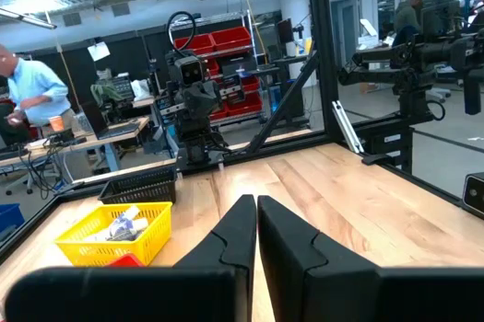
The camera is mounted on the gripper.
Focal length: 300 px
Work out how much the end effector should move sideways and vertically to point at the yellow bin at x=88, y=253. Report lengths in centimeters. Return JSON. Count right and down as positive.
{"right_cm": -21.1, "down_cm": 21.4}

how far ahead of the gripper tips is the yellow bin along its axis
Report lengths in centimeters. Return JSON.
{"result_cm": 25.3}

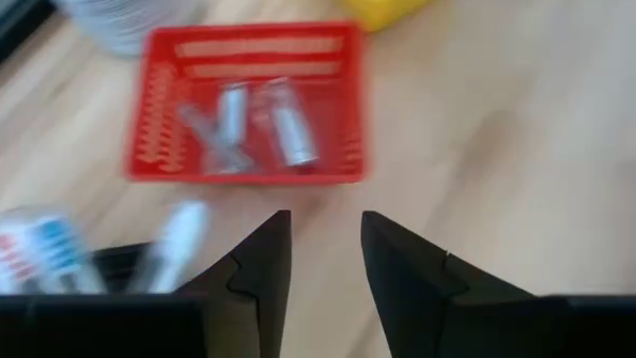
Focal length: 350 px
Work out how much the end effector should move sideways and vertically to point at the yellow bin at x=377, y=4. Report lengths in centimeters. Return JSON. Use signs: + is right and down.
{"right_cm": 4.7, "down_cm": -8.2}

how far ahead of the gripper tips is the yellow bin along its axis
Report lengths in centimeters. Return JSON.
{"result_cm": 17.5}

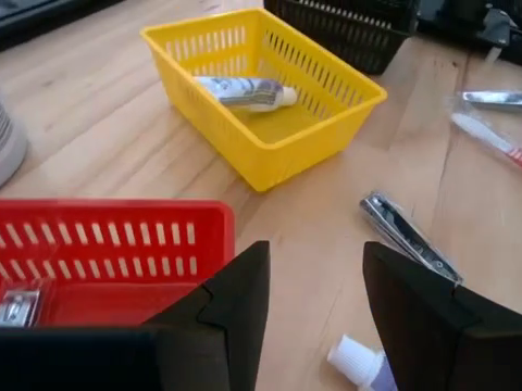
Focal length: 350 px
Work out how much the end effector should move sideways and vertically to point at the yellow slotted plastic basket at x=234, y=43. Report lengths in centimeters. Return JSON. Use signs: + is right and down.
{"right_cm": -5.6, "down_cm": -7.8}

how far ahead of the gripper tips is the yellow slotted plastic basket along its axis
Report lengths in centimeters. Return JSON.
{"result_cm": 23.4}

